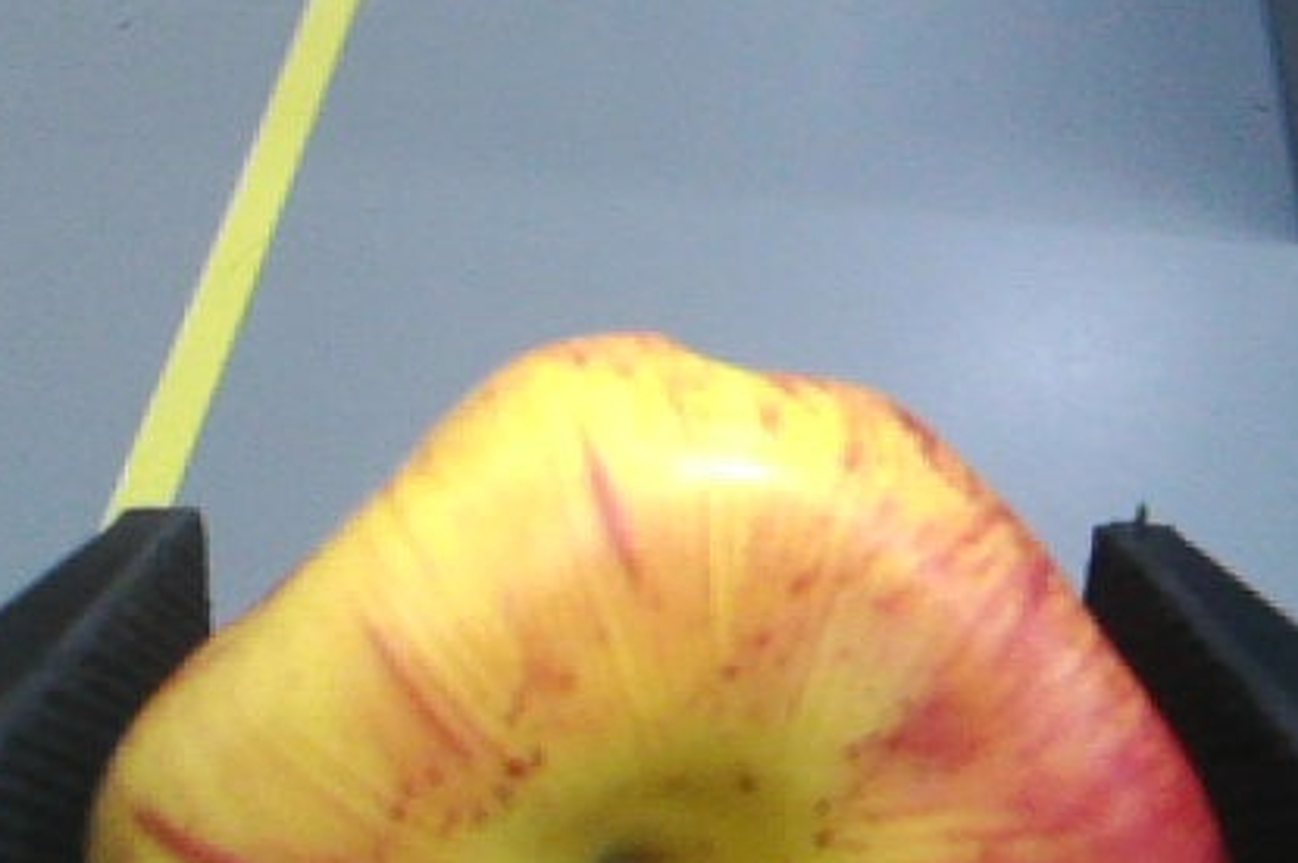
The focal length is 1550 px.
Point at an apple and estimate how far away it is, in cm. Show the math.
Pixel: (683, 714)
Endpoints: (167, 687), (1136, 687)
Apparent span = 1136 - 167 = 969 px
Actual span ~ 6.2 cm
Depth = focal length * actual span / apparent span = 1550 * 6.2 / 969 = 9.9 cm
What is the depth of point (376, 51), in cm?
167.3
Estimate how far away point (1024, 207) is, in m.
1.407
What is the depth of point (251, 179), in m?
1.580
